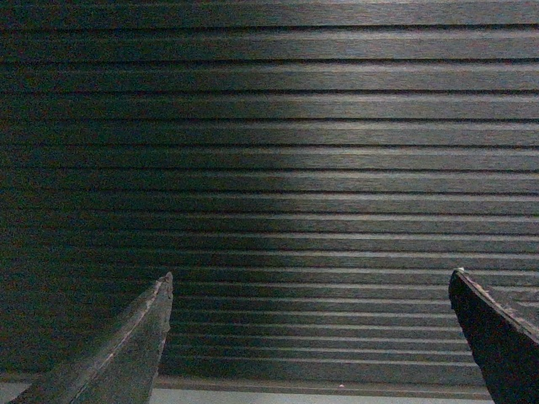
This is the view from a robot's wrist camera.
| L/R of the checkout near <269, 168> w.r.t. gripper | Left |
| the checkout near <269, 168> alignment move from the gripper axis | Left by 0.7 in, then down by 1.9 in |
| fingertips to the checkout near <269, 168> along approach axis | 7.9 in |
